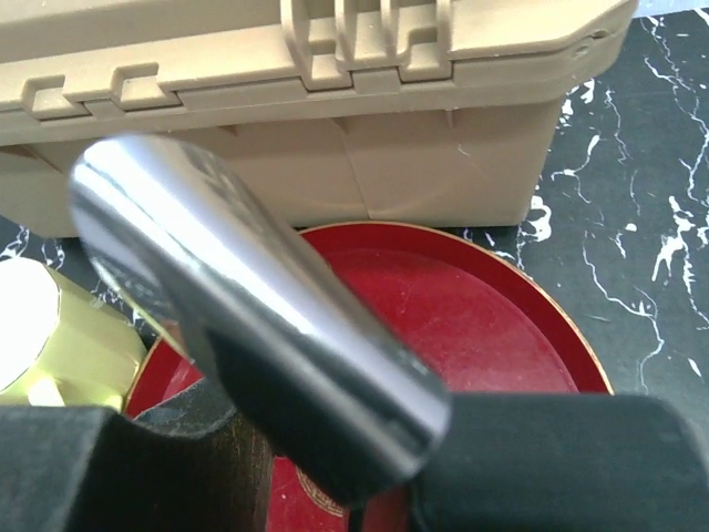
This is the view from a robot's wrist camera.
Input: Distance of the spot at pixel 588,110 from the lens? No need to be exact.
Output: 0.37 meters
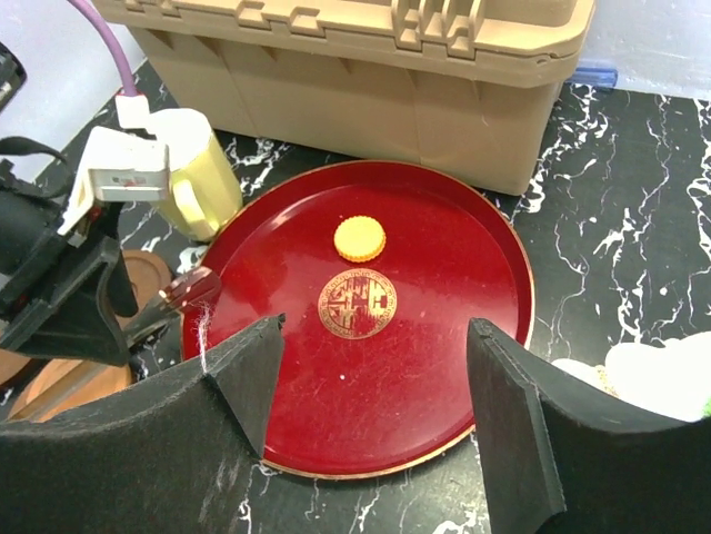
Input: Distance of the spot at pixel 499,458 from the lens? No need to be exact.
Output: 0.10 meters
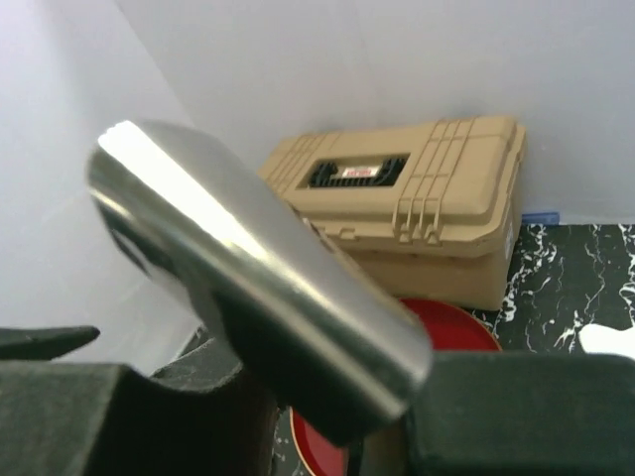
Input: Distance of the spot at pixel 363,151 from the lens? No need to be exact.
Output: 0.67 meters
